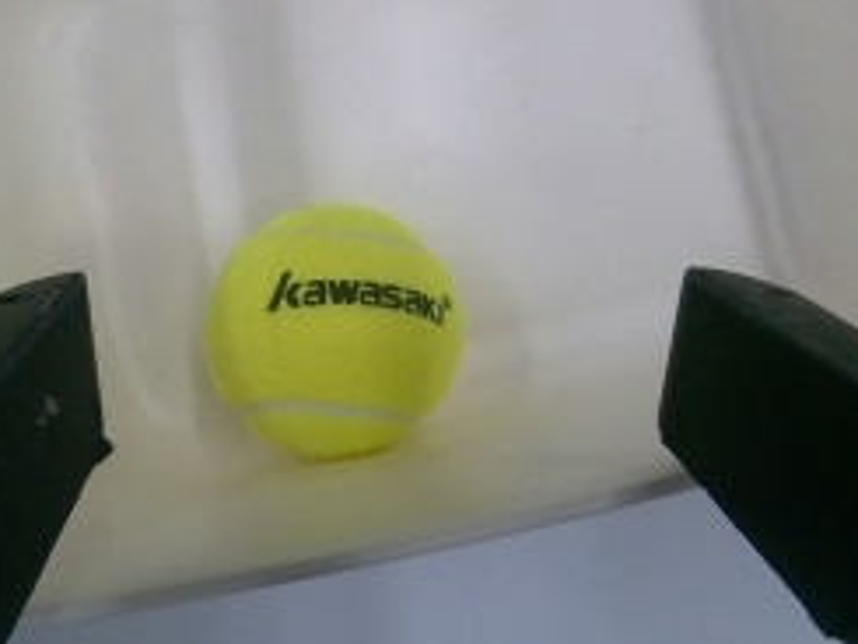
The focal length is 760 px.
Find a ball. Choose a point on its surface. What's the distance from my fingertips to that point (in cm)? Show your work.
Where the fingertips would meet: at (388, 376), depth ≈ 11.2 cm
Ball: at (337, 330), depth ≈ 17.6 cm
Ahead = object depth - fingertip depth = 17.6 - 11.2 = 6.4 cm
Right of the fingertips ≈ -0.7 cm
Down from the fingertips ≈ -0.7 cm
Distance = sqrt(ahead^2 + right^2 + down^2) = sqrt(6.4^2 + (-0.7)^2 + (-0.7)^2) = 6.5 cm
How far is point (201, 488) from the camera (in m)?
0.221
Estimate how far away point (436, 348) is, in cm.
18.2
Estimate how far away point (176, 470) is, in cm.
22.5
